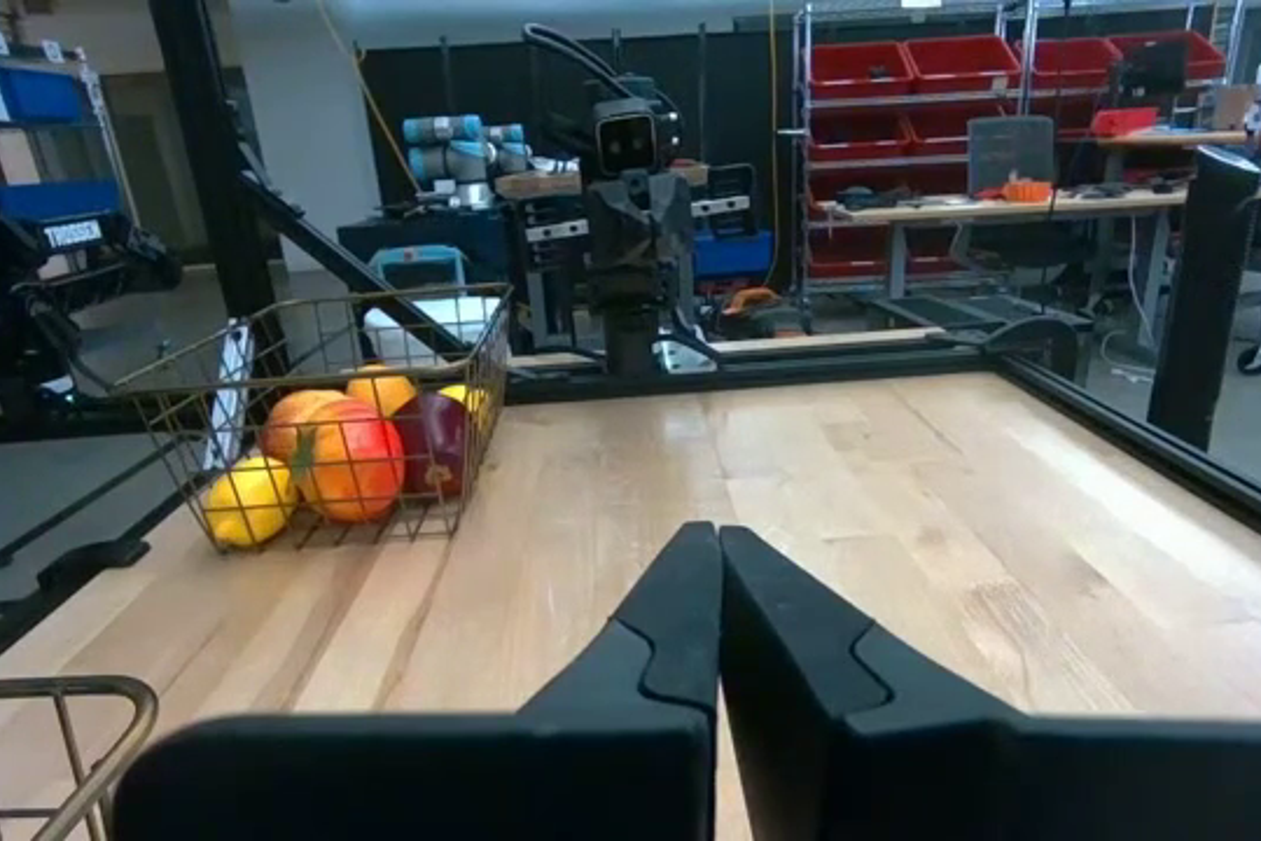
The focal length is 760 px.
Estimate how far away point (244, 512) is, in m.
0.487
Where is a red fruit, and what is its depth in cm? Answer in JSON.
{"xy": [430, 416], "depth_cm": 53.9}
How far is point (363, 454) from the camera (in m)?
0.490
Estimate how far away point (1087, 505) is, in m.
0.493
